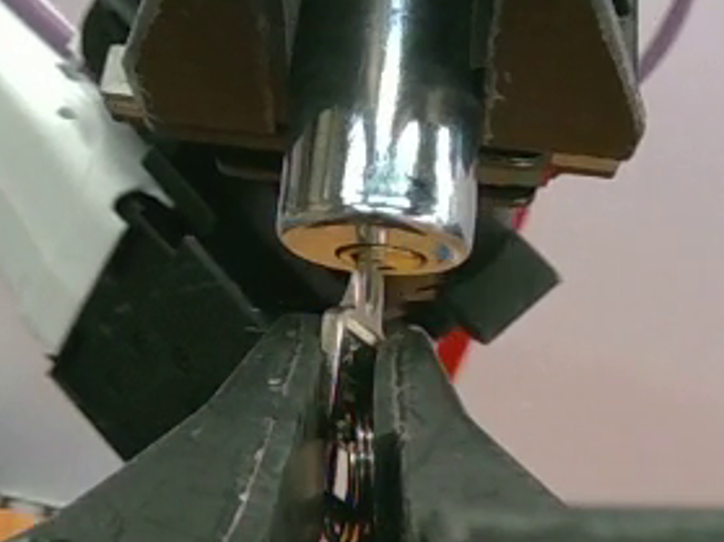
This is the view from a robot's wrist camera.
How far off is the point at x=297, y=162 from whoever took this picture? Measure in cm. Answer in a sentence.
The estimated depth of the point at x=297, y=162 from the camera is 13.2 cm.
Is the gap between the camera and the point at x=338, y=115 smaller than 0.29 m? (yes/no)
Yes.
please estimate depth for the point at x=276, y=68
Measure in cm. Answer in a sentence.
In camera coordinates, the point at x=276, y=68 has a depth of 13.2 cm.
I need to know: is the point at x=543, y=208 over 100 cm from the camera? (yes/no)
No.
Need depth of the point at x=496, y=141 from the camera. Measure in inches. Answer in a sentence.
The point at x=496, y=141 is at a depth of 5.6 in.
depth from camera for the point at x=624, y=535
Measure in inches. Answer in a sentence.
Measured from the camera, the point at x=624, y=535 is 1.3 in away.
